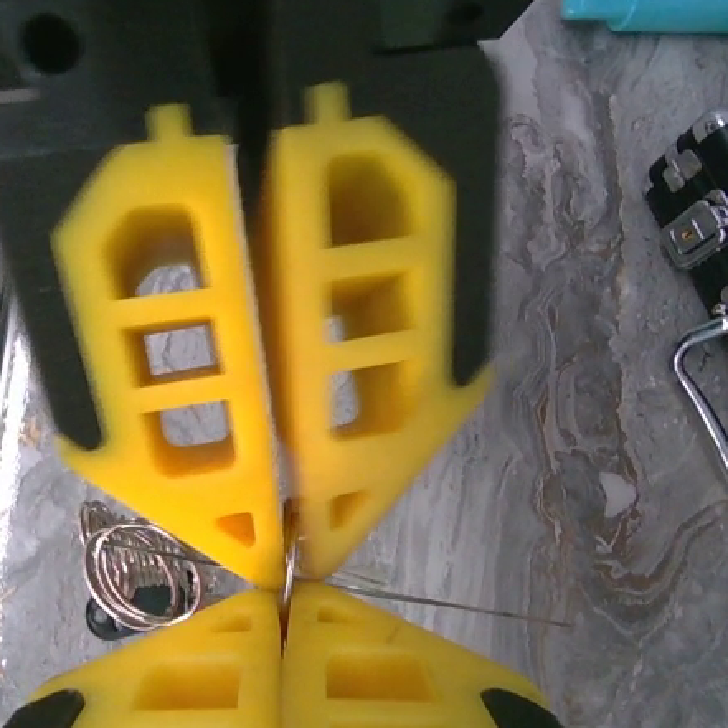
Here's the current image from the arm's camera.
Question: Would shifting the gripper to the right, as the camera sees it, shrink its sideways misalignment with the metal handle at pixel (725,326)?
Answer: yes

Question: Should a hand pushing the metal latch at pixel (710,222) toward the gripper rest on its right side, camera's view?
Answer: yes

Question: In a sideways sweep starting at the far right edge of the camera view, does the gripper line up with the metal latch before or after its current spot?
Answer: before

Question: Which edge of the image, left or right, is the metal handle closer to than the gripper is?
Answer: right

